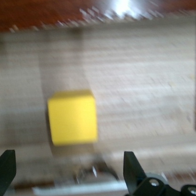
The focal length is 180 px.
wrist camera: gripper needs up or down to point at the block seen at (73, 116)? Use a full sentence.
Answer: To be aimed dead at the block seen at (73, 116), I should move in my camera view up.
What's the forward offset of the block seen at (73, 116) from the fingertips along the tool axis? Measure in centimetres. Roughly is fine. Use a full sentence.
Answer: Counting only the direction the gripper points, the block seen at (73, 116) is ahead of the jaw tips by 4 centimeters.
